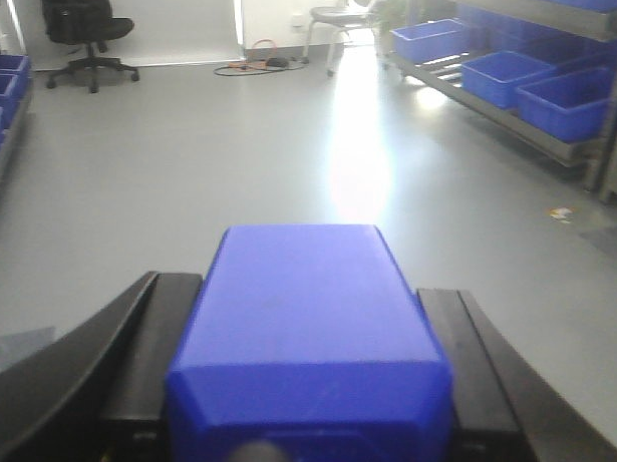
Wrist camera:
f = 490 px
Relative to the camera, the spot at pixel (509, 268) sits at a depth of 1.75 m.
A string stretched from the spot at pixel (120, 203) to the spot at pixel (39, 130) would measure 1.10 m.
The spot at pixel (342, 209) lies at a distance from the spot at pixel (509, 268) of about 0.68 m.
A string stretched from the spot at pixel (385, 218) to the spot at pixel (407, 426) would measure 1.97 m.
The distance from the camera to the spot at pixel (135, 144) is 2.64 m.
